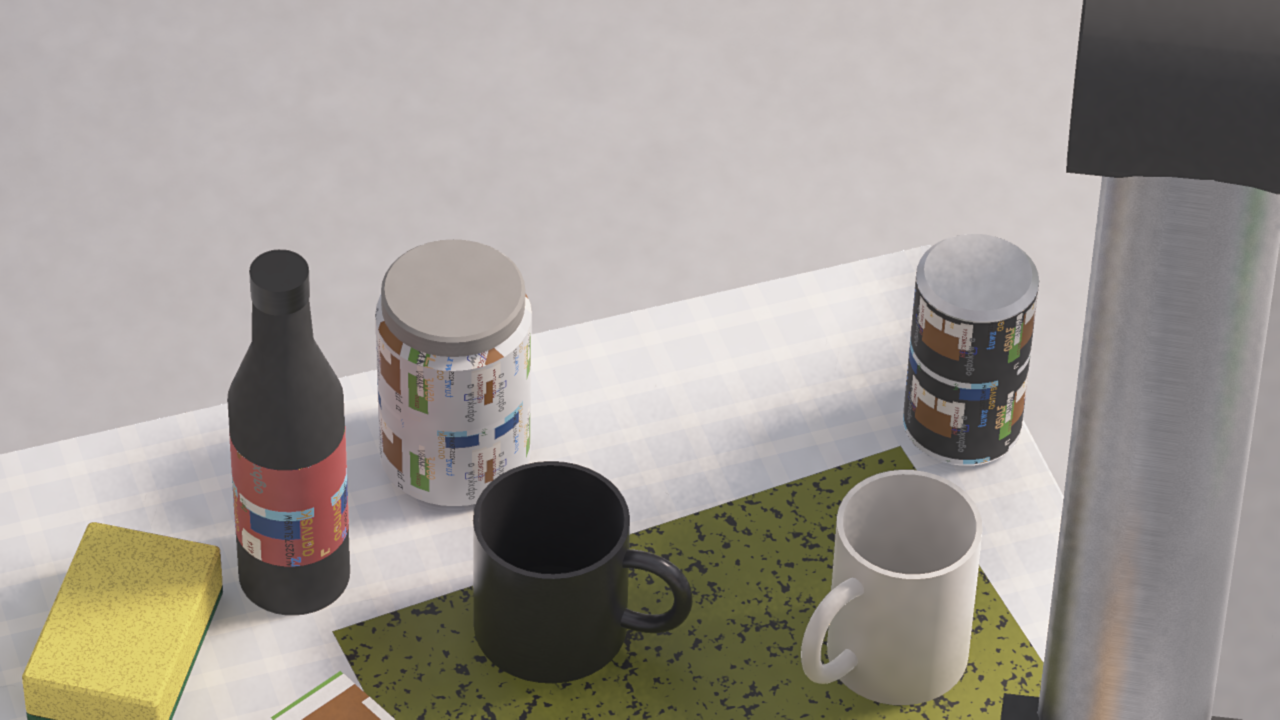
Q1. camera to the jar @ [453, 370] distance pls
Use m. Answer in a sentence.
A1. From the viewpoint of this photo, the jar @ [453, 370] is 2.44 meters away.

Q2. How much distance separates the camera from pixel [503, 601] (m)? Tell me briefly.
A2. The scene depth at pixel [503, 601] is 2.41 meters.

Q3. Tell me how far into the scene the bottle @ [288, 450] sits, measured from the camera. Use m. Answer in a sentence.
A3. Judging by eye, the bottle @ [288, 450] is 2.38 meters from the camera.

Q4. Which has the lower depth value, pixel [727, 61] or pixel [233, 620]? Answer in a sentence.
A4. Between pixel [727, 61] and pixel [233, 620], the one closer to the camera is pixel [233, 620].

Q5. which of pixel [1161, 298] and the sponge @ [123, 627] does the camera see from farther away
Answer in a sentence.
A5. Of pixel [1161, 298] and the sponge @ [123, 627], the more remote from the camera is the sponge @ [123, 627].

Q6. Depth to the can @ [970, 349], please. Use m. Answer in a sentence.
A6. The distance from the camera to the can @ [970, 349] is 2.48 meters.

Q7. From where this photo was taken, how far away is pixel [455, 331] (m)? Answer in a sentence.
A7. Seen from the camera, pixel [455, 331] lies at a depth of 2.43 meters.

Q8. Guess how far pixel [850, 530] is from the lens. Use m. Answer in a sentence.
A8. In this image, the depth of pixel [850, 530] is roughly 2.42 meters.

